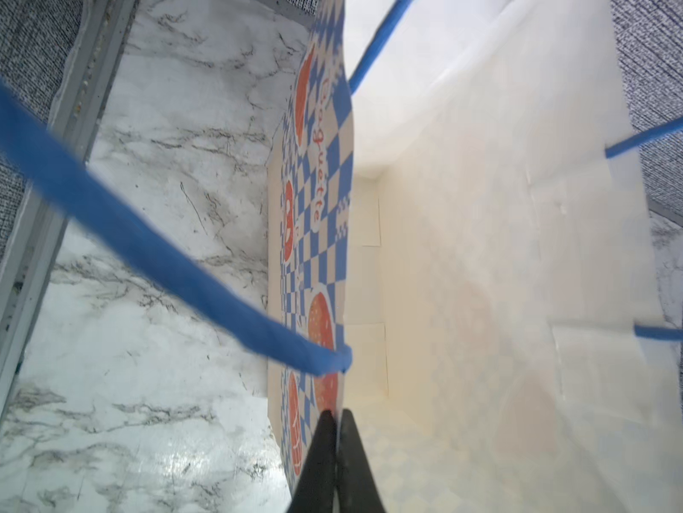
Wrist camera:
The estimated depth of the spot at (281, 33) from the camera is 14.2 inches.
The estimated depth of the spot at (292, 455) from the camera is 2.8 inches.
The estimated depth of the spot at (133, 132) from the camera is 11.6 inches.
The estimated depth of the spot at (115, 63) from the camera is 11.5 inches.
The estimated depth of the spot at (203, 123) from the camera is 12.6 inches.
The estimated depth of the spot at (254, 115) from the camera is 13.4 inches.
